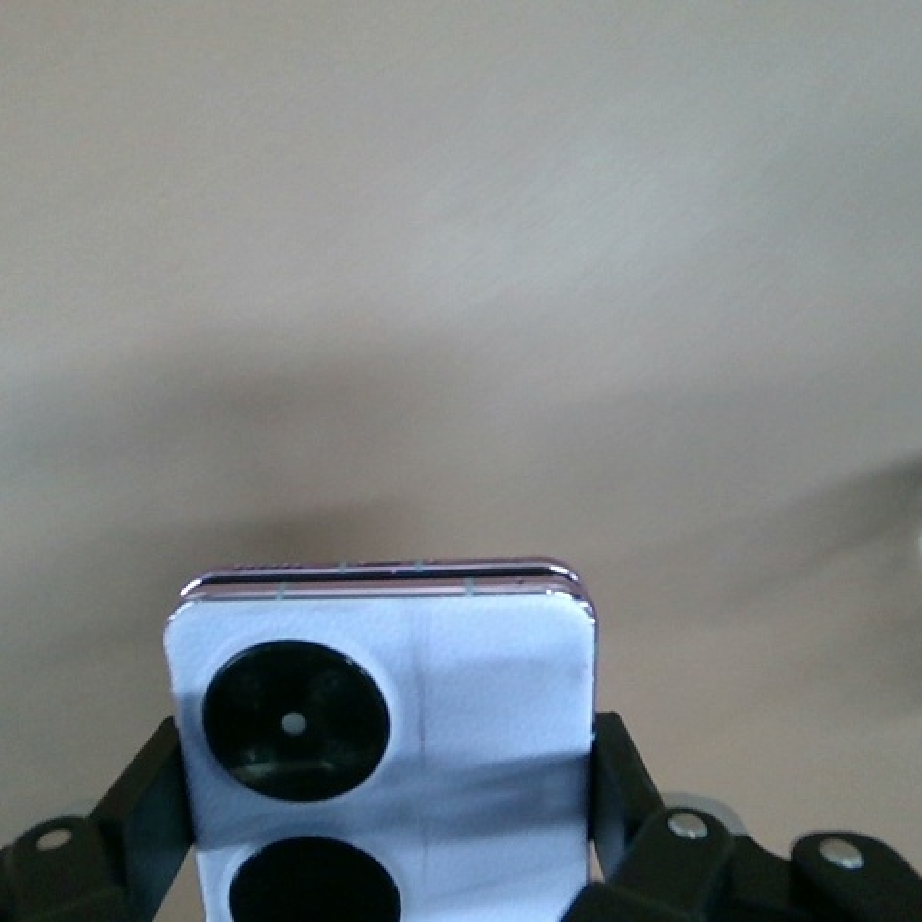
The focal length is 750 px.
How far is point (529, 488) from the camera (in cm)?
26.8
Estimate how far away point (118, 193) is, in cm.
24.3
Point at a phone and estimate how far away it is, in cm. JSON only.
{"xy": [385, 719], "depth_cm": 12.5}
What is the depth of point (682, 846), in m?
0.103
